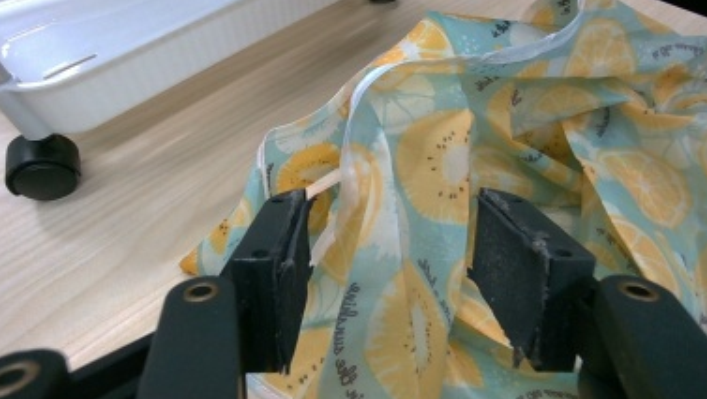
Can you tell if the point at [376, 377] is more than 20 cm away from the camera? Write 1 for yes and 0 for no. 0
distance from camera to the point at [520, 96]? Reply in plain English. I'd estimate 20.5 cm.
Camera-to-point at [687, 257] range? Reply in plain English. About 18.0 cm from the camera.
Which one is less deep in the scene, the point at [72, 259] or the point at [685, 212]? Reply in plain English. The closer one is the point at [685, 212].
Are the camera and the point at [432, 64] less than 10 cm apart? Write 1 for yes and 0 for no. 0
Is the point at [638, 34] more distant from the camera than 40 cm? Write 1 for yes and 0 for no. 0
Find the real distance, not the image one, between the point at [432, 64] and the point at [685, 212]. Reply in plain English. approx 14.4 cm
